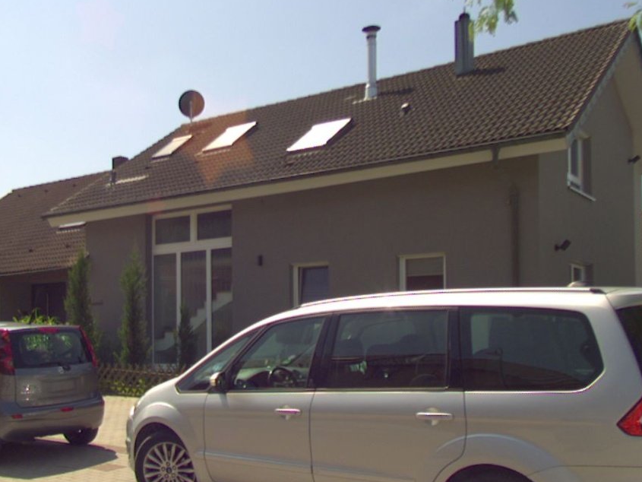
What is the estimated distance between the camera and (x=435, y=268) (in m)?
15.9

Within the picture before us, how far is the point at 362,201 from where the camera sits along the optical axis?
1666 centimetres

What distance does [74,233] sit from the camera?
78.8 feet

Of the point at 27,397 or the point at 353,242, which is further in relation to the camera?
the point at 353,242

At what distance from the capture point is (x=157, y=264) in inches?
796

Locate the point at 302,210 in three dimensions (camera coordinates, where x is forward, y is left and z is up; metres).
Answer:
(17.39, 0.45, 0.65)

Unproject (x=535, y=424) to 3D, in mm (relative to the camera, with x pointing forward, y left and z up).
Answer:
(4410, -1165, -992)

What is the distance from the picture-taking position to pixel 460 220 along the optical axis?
51.0ft

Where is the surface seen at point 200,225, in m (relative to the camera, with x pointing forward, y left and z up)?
(19.76, 3.15, 0.41)

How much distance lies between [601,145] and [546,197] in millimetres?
4996

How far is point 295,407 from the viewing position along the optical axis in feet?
17.3

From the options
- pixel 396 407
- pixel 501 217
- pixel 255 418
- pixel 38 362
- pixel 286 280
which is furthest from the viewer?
pixel 286 280

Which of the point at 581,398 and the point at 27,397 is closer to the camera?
the point at 581,398

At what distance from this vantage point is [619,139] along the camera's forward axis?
69.9 feet

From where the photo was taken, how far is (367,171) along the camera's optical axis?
51.0 feet

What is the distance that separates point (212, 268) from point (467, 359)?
14719mm

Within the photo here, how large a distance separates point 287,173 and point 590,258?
6833mm

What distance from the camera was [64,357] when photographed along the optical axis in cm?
881

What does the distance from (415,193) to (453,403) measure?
456 inches

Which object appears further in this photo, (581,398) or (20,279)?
(20,279)

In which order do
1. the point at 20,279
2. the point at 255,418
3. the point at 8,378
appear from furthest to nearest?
the point at 20,279 → the point at 8,378 → the point at 255,418

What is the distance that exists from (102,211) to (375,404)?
15572 millimetres

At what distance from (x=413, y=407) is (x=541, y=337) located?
0.83 m
